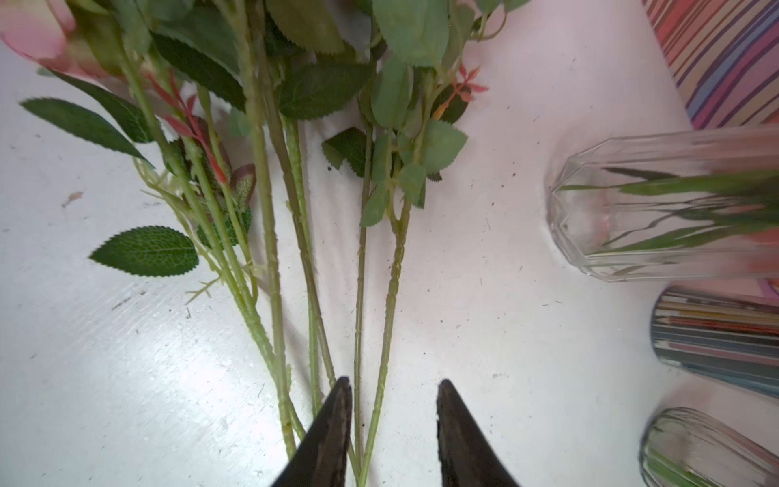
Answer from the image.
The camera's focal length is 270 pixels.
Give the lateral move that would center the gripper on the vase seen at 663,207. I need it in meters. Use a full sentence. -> Seen from the wrist camera, the vase seen at 663,207 is offset from the fingertips by 0.179 m to the right.
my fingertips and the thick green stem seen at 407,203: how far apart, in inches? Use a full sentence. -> Measured at the fingertips, my distance to the thick green stem seen at 407,203 is 3.5 in.
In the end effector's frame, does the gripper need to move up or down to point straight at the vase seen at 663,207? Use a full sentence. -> For pointing at the vase seen at 663,207, the required vertical shift in gripper coordinates is up.
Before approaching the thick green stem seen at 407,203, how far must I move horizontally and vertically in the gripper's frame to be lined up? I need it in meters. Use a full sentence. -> The alignment correction needed for the thick green stem seen at 407,203 in gripper coordinates is 0.009 m to the right and 0.036 m up.
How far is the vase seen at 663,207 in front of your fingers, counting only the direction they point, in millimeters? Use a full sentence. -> The axial distance from the jaws to the vase seen at 663,207 is 106 mm.
